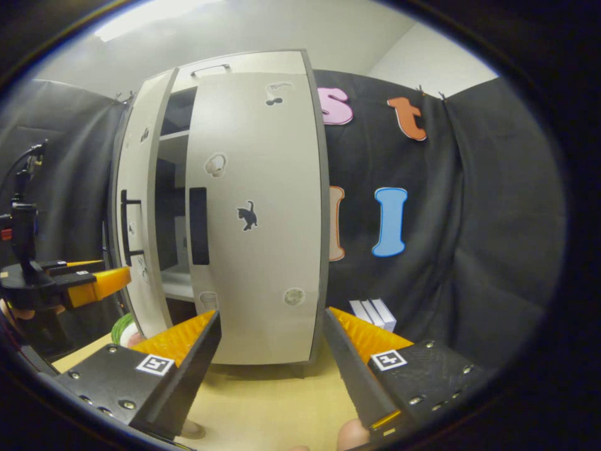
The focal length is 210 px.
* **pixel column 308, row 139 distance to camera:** 363 millimetres.
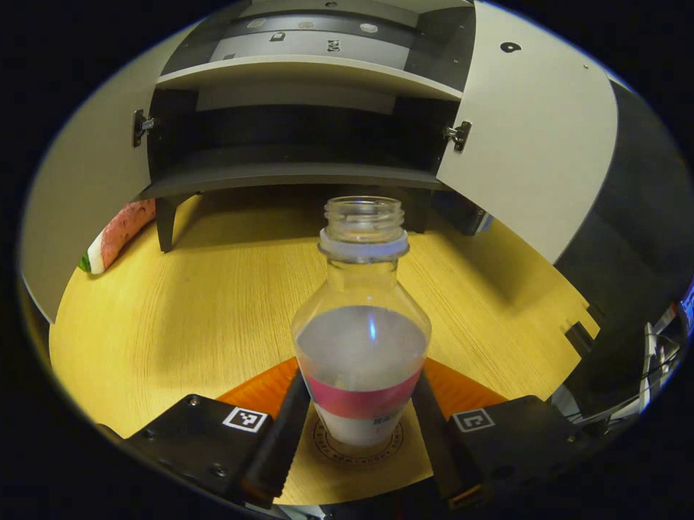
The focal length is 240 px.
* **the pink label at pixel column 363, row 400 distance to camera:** 83 millimetres.
